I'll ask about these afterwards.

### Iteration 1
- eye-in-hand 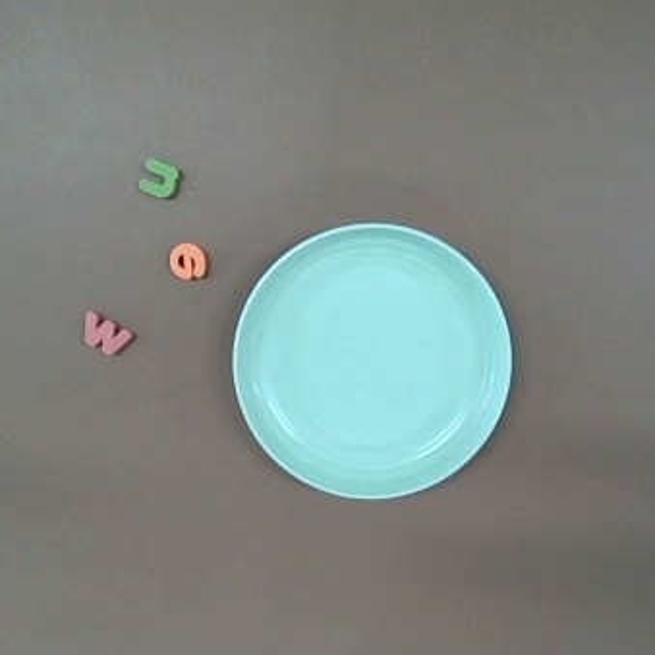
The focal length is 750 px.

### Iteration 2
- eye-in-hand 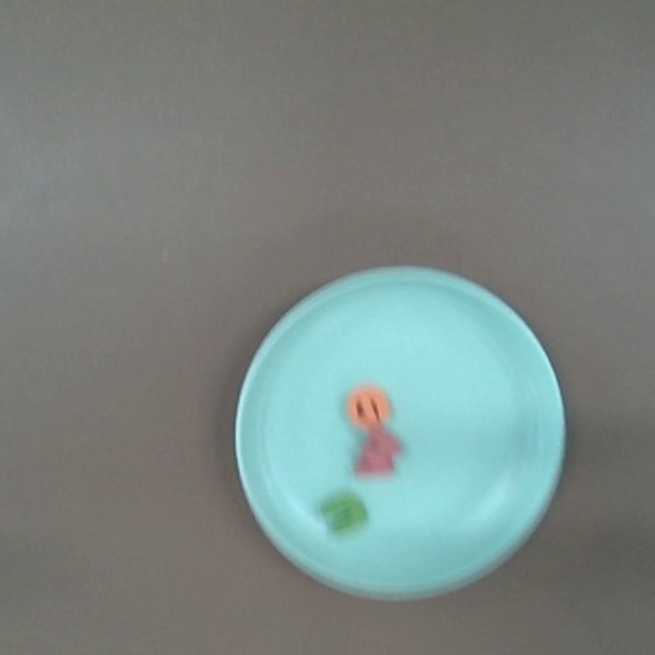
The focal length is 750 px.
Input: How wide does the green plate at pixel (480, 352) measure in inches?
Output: 7.9 inches
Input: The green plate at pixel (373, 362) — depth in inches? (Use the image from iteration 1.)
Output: 21.8 inches
